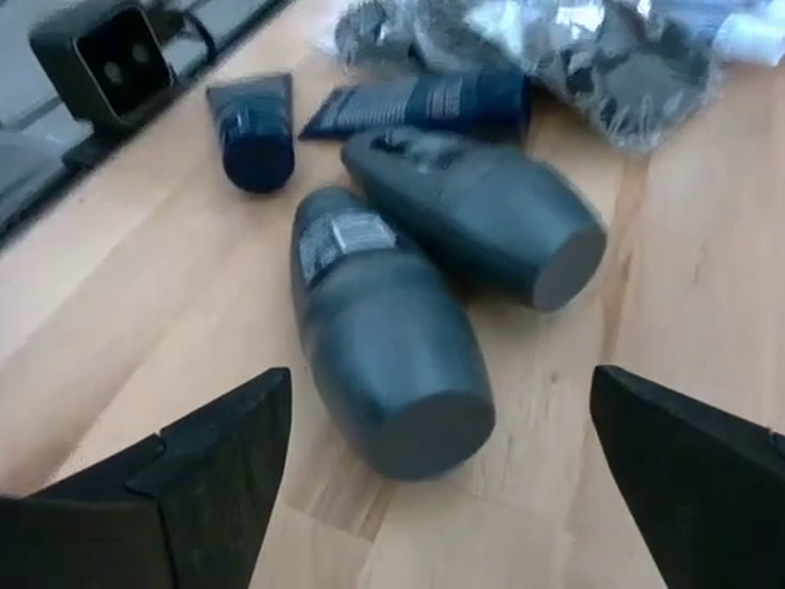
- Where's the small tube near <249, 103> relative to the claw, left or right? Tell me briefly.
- Going by the photo, left.
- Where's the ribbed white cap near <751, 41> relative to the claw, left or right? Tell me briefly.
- Going by the photo, right.
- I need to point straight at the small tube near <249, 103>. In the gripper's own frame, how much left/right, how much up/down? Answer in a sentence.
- To center the small tube near <249, 103> on the tool axis, the gripper moves 7.1 centimeters left and 5.4 centimeters up.
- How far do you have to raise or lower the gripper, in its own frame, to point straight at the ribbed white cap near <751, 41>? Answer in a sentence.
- The gripper's vertical error to the ribbed white cap near <751, 41>, expressed in its own frame, is 8.2 centimeters up.
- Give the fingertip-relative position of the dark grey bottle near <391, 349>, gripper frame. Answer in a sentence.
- Travel 1.0 centimeters left, 0.0 centimeters up and 1.7 centimeters forward.
